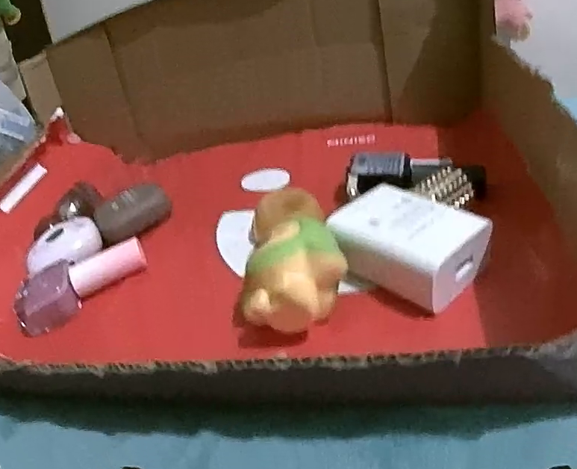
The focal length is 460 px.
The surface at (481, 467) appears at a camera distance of 4.5 in.
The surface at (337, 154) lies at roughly 12.5 in from the camera.
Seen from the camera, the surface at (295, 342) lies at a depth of 6.9 in.
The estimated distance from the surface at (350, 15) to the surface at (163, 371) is 11.0 in.
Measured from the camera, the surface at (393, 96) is 12.9 in away.
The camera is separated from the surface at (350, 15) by 11.9 in.
